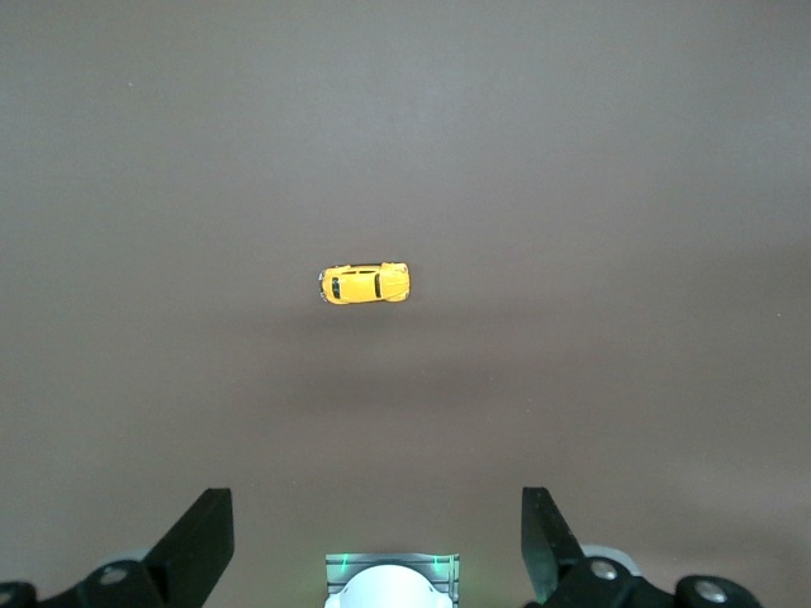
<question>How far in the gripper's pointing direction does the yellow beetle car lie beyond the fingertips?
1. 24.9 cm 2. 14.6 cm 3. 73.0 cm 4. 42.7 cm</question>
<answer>4.</answer>
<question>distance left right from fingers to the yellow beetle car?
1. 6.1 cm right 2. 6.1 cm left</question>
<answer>2.</answer>
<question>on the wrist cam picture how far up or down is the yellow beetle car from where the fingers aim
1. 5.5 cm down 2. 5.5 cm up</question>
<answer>2.</answer>
